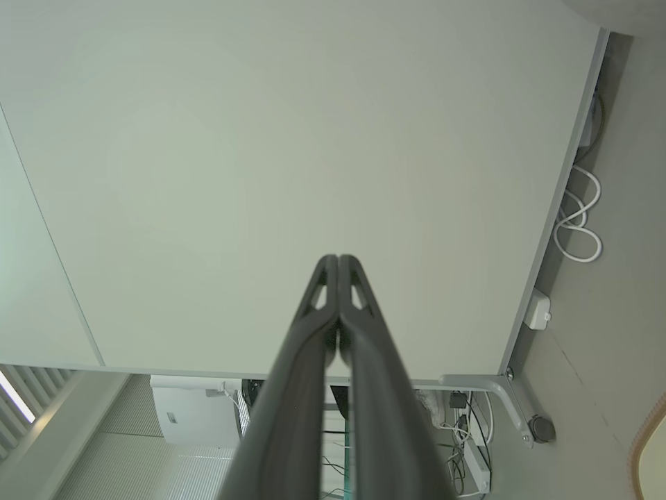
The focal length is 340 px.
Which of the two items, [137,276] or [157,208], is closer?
[157,208]

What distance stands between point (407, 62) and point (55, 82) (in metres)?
0.663

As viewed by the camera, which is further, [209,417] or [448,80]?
[209,417]

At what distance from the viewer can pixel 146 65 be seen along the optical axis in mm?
617

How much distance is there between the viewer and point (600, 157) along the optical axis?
2.194 ft

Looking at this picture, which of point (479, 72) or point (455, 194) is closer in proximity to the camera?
point (479, 72)

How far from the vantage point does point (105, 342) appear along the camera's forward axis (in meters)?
0.976

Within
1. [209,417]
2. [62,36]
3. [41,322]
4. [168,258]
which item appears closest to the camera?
[62,36]

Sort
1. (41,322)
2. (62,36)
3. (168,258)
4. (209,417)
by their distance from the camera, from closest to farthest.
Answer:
(62,36)
(168,258)
(41,322)
(209,417)

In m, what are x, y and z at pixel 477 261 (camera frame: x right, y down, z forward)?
(0.341, 0.027, 0.791)

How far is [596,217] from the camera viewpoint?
68.3 cm

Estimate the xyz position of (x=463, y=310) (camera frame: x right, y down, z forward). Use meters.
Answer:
(0.336, 0.154, 0.864)

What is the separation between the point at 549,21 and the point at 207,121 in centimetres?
64.5

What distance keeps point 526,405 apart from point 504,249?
1.678 ft

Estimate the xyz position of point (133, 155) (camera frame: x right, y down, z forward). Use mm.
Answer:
(-411, -195, 700)

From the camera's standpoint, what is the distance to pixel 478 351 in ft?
3.060

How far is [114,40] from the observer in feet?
1.961

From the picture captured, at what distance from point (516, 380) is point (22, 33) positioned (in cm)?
144.3

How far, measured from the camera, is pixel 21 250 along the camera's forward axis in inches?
32.68

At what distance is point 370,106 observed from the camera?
63.9cm

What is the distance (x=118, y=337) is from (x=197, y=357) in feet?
0.731

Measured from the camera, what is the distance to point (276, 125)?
664mm

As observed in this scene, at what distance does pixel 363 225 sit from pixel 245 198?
264 millimetres
